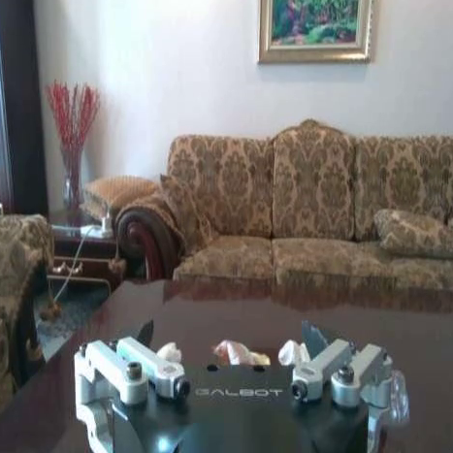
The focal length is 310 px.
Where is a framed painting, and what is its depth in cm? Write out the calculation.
Pixel: (308, 24)
Edges: (260, 25), (371, 25)
Size in the image = 371 - 260 = 111 px
Physical size ~ 75.8 cm
Depth = focal length * physical size / size in the image = 310 * 75.8 / 111 = 211.7 cm
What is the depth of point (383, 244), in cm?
166.1
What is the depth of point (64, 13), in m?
2.442
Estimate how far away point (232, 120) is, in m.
2.375
